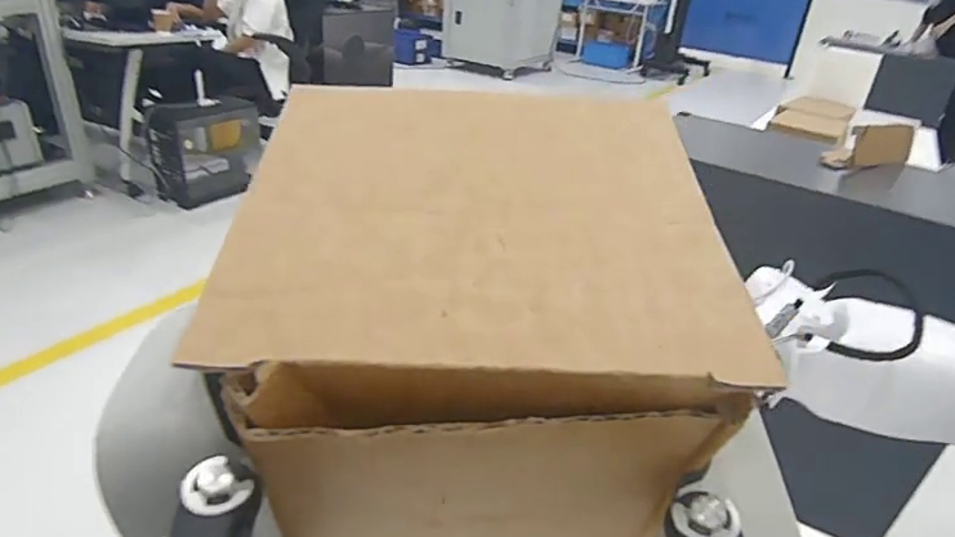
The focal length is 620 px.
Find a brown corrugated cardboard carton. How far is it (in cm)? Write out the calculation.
Pixel: (477, 322)
Opposite edges: (184, 337), (774, 353)
Size in the image = √((774 - 184)² + (353 - 337)²) = 590 px
Physical size ≈ 7.9 cm
Depth = focal length × physical size / size in the image = 620 × 7.9 / 590 = 8.3 cm
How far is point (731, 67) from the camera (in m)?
6.760
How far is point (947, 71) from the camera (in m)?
3.127
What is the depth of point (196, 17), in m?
3.009
